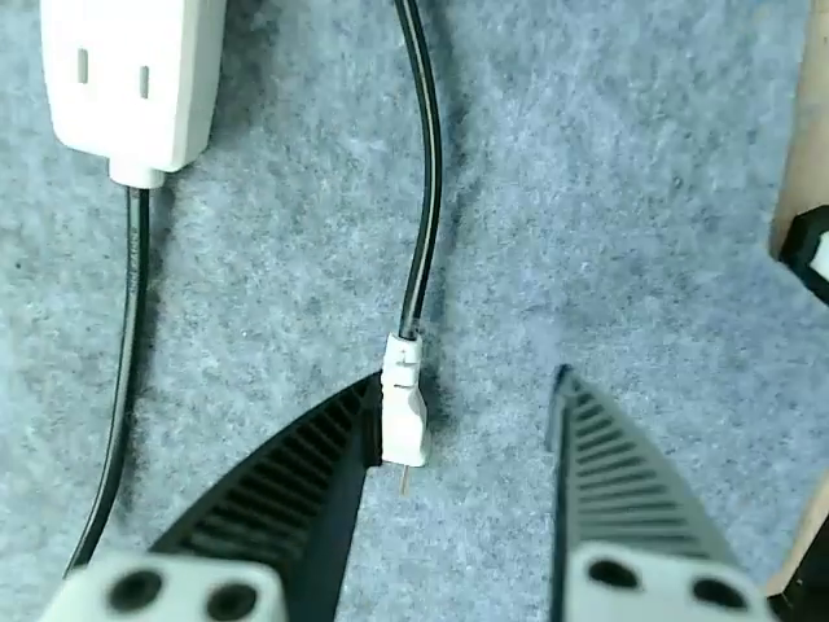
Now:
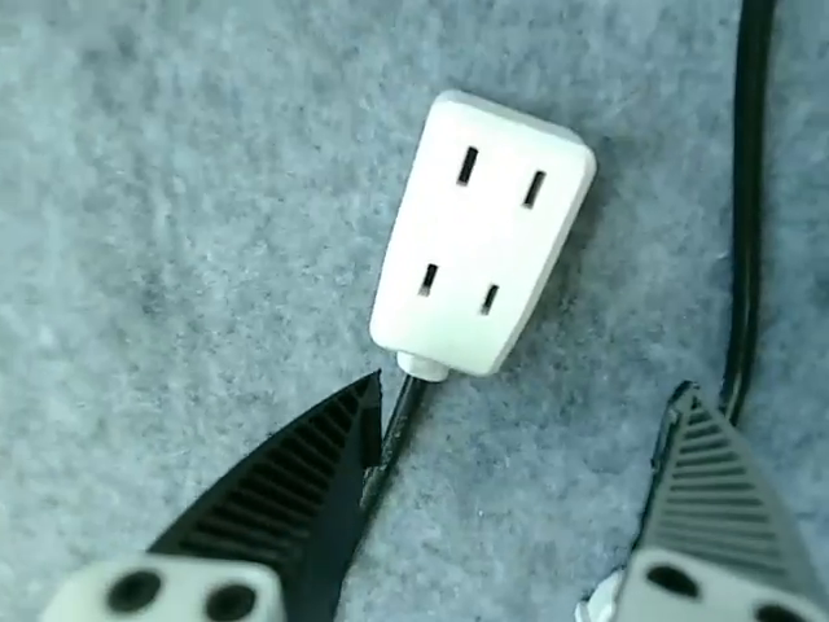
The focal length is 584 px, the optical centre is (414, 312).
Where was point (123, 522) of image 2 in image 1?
out of view
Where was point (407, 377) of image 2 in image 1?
[139, 197]
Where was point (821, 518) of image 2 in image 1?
[555, 312]
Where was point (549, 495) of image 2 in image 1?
[304, 311]
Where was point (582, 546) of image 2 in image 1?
[347, 360]
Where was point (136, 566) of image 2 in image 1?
on the gripper
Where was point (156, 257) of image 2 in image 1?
out of view
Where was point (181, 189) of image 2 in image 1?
out of view
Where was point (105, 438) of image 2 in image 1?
out of view
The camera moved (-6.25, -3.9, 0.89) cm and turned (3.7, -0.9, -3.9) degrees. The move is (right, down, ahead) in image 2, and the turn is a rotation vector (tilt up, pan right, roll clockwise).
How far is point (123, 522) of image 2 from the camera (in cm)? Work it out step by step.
In image 1: out of view, so can't triangulate
Depth ≈ 16.6 cm
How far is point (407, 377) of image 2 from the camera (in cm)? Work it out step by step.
In image 1: (139, 197)
Lens distortion: small
With the camera's turn undone = (139, 197) rotated by (-3.7, 0.9, 3.9) degrees = (160, 219)
Disparity in x = 160 − 407 = -247 px
Pixels from centre = 160 − 414 = -254 px
Depth = (focal length × move right − pixels from centre × move ahead) ÷ disparity = (584 × (-6.25) − (-254) × 0.89) ÷ (-247) = (-3650 − (-226.06)) ÷ (-247) = -3423.94 ÷ (-247) = 13.9 cm
